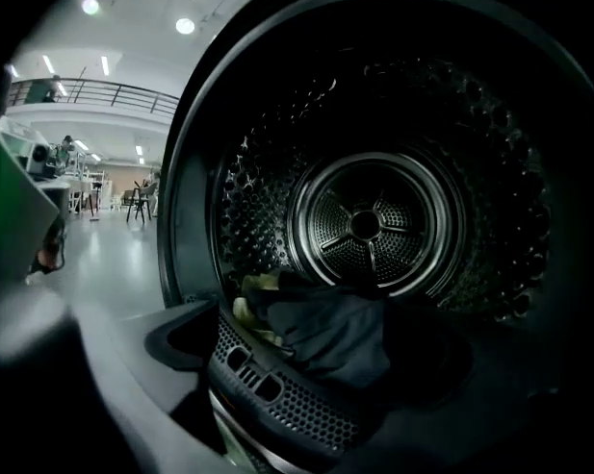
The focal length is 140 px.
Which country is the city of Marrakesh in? Morocco
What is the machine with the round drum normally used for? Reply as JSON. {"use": "drying or washing clothes"}
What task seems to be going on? Loading or unloading laundry
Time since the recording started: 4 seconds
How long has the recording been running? The recording has been running for 4 seconds.
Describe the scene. A wide-angle view looks into the open metal drum of a front-loading laundry machine, with dark and yellowish-green fabric at its opening. To the left is a bright room with a shiny floor, tables and chairs, ceiling lights and a railed upper level.
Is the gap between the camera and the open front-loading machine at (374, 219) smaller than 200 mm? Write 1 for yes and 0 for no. 0
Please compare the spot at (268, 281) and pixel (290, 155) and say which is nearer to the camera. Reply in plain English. The spot at (268, 281), by the look of it.
